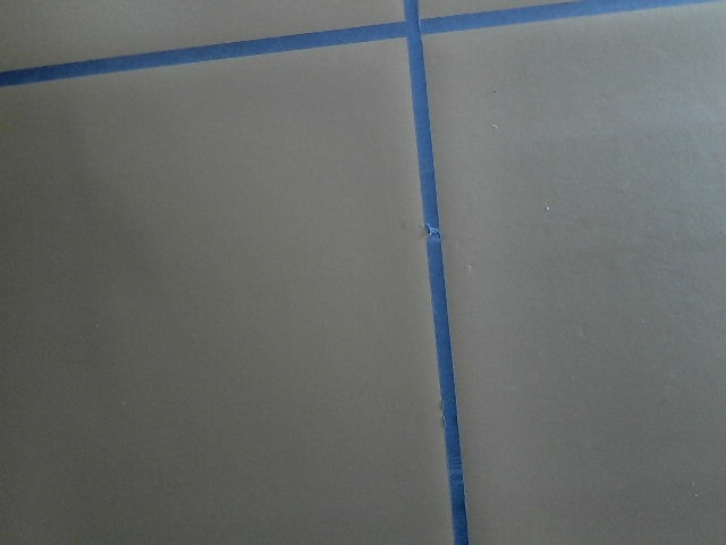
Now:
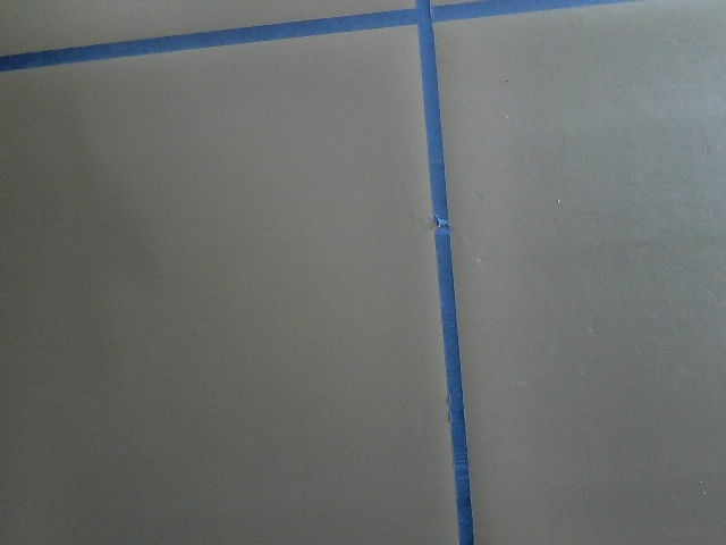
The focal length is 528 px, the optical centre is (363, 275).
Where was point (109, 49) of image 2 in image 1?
[105, 64]
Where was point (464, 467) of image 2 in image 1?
[458, 472]
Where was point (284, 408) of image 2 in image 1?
[279, 415]
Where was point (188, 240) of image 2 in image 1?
[184, 250]
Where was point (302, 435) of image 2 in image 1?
[297, 441]
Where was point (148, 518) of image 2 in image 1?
[146, 525]
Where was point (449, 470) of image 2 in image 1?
[443, 475]
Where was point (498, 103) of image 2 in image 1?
[487, 113]
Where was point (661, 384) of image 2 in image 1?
[652, 388]
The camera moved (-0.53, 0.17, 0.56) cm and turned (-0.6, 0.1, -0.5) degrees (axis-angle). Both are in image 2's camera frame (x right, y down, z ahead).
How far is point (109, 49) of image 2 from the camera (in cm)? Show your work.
Match in image 1: (105, 64)
Lens distortion: small
Without the rotation = (105, 64) rotated by (0.6, -0.1, 0.5) degrees = (105, 55)
Shift in y = 55 - 49 = 6 px, too small to triangulate
Estimated depth ≈ 34.5 cm
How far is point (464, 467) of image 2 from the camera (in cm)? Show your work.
Match in image 1: (458, 472)
Lens distortion: small
Without the rotation = (458, 472) rotated by (0.6, -0.1, 0.5) degrees = (455, 466)
Shift in x = 455 - 464 = -9 px, too small to triangulate
Estimated depth ≈ 36.2 cm
